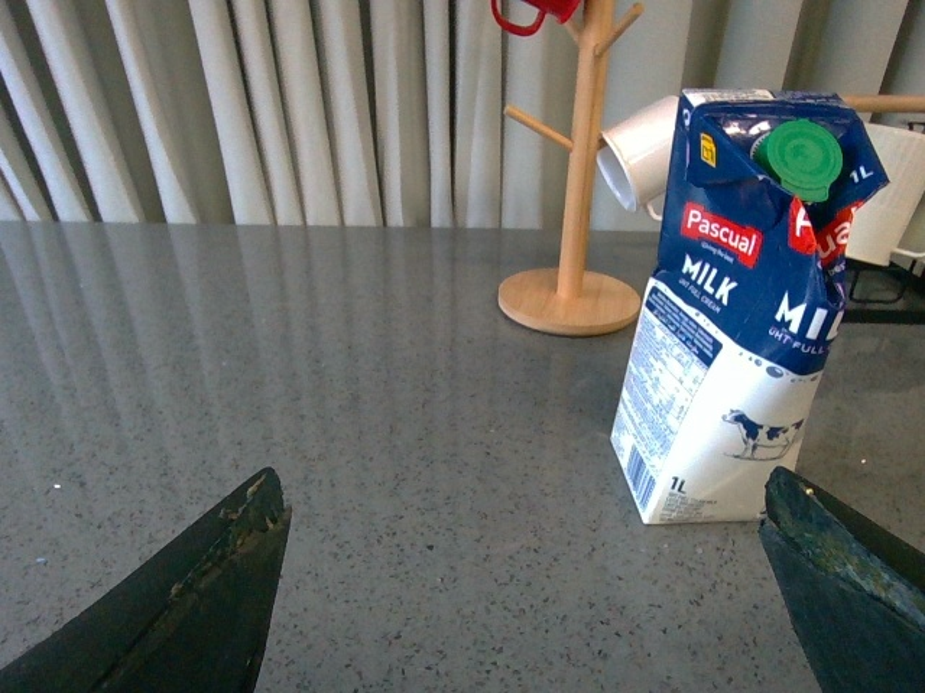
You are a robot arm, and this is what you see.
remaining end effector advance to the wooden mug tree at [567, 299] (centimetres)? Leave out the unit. 39.6
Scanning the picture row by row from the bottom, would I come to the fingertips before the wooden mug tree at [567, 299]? yes
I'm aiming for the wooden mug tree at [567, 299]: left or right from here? right
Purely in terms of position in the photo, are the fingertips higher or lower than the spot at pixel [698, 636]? higher
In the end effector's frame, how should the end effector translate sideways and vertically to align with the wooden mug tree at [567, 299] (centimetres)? right: 8.5 and down: 14.6
